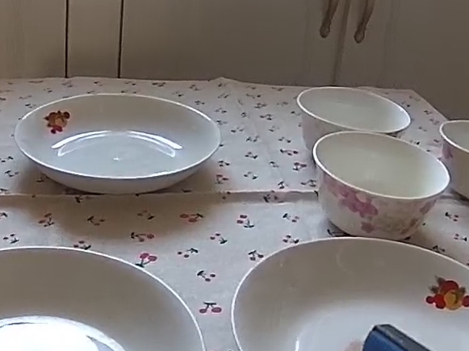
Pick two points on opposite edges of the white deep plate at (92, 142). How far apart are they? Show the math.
Real size: about 17.4 cm
Edge pixels: (17, 143), (219, 143)
Size in pixels = 219 - 17 = 202 px
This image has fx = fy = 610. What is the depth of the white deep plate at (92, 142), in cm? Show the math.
Depth = focal length * real size / size in pixels = 610 * 17.4 / 202 = 52.5 cm
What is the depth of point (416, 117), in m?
0.69
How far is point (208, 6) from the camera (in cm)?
92.9
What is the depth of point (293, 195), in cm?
49.0
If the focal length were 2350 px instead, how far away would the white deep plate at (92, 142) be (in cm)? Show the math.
Depth = focal length * real size / size in pixels = 2350 * 17.4 / 202 = 202.4 cm
